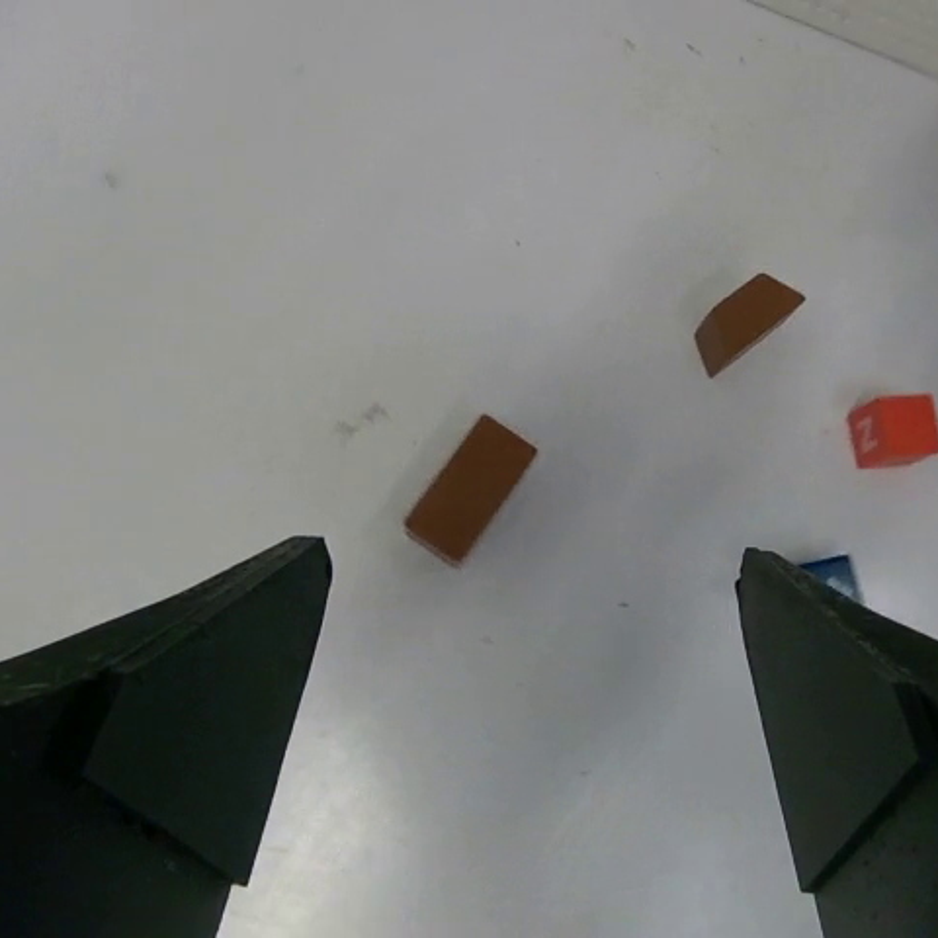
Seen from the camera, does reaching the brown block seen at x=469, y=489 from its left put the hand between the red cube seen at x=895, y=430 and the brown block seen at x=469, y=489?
no
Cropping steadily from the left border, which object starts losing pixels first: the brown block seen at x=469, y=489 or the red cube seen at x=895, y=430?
the brown block
